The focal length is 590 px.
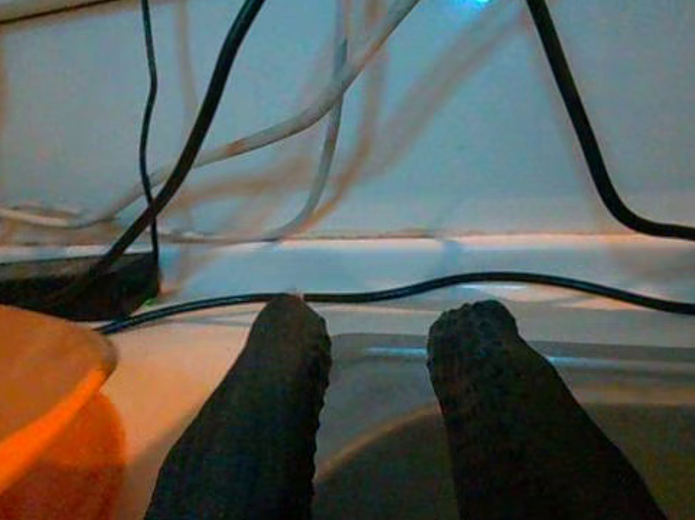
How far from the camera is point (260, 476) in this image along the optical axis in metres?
0.06

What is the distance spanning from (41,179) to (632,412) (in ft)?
1.37

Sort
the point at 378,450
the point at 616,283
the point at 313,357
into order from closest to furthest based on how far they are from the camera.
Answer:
the point at 313,357
the point at 378,450
the point at 616,283

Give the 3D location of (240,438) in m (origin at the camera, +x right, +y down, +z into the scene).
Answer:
(-0.012, 0.020, 0.065)

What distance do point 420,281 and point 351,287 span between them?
4.4cm

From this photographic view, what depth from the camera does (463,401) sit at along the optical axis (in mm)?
85

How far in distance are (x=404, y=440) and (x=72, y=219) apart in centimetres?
30.4

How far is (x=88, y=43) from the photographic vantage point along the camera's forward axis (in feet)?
1.24

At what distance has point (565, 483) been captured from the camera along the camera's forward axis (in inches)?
2.44

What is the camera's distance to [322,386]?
89 mm

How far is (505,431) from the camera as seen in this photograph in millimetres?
72

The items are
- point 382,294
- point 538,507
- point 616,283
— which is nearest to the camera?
point 538,507

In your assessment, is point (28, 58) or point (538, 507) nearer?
point (538, 507)

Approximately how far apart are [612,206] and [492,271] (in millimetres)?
101

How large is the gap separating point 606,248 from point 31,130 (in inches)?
15.65

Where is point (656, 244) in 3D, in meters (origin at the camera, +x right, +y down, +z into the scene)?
(0.163, -0.008, 0.302)

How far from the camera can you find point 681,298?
29.1 cm

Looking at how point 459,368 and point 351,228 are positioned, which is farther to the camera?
point 351,228

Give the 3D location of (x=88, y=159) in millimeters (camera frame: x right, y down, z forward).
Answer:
(-184, -72, 407)

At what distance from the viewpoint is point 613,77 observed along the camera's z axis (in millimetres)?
292

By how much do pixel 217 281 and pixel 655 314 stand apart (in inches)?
10.46

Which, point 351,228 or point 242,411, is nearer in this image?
point 242,411

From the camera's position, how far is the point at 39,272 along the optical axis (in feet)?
1.27
